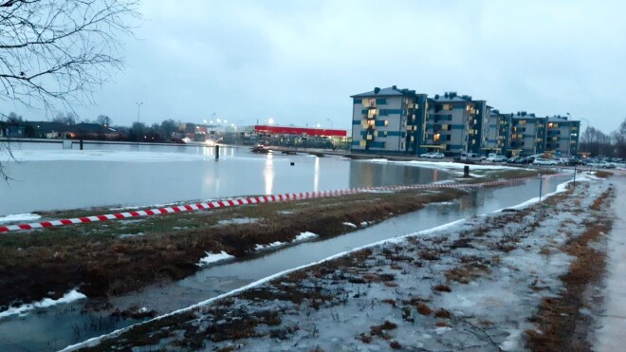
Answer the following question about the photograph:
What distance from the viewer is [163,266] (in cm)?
1150

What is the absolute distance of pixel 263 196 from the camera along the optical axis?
76.5ft

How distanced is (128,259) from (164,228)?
380cm

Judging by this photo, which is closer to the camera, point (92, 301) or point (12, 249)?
point (92, 301)

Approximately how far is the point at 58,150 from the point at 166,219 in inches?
2887

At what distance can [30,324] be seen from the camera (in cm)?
809

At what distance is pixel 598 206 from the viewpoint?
25422 millimetres

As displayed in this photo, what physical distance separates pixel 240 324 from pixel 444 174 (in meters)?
51.2

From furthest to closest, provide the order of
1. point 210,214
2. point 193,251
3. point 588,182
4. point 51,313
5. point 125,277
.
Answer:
point 588,182
point 210,214
point 193,251
point 125,277
point 51,313

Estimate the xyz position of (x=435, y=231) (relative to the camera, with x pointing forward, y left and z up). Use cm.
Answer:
(1692, -454, -207)

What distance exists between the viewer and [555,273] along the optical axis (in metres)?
10.8

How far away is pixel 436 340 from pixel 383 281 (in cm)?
323

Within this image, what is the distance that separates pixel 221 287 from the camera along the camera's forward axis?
10586 mm

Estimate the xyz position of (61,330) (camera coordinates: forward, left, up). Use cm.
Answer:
(785, 432, -265)

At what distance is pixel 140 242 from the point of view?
12836mm

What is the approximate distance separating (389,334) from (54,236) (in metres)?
10.3

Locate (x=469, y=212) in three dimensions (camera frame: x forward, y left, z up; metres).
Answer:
(24.78, -8.50, -1.95)

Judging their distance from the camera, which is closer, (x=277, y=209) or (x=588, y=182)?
(x=277, y=209)

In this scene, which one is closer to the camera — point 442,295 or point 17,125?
point 17,125

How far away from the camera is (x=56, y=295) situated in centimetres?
933

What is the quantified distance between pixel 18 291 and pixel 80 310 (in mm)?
1469

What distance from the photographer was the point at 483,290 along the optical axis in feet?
31.0

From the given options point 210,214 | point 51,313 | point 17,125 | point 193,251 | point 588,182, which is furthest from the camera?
point 588,182
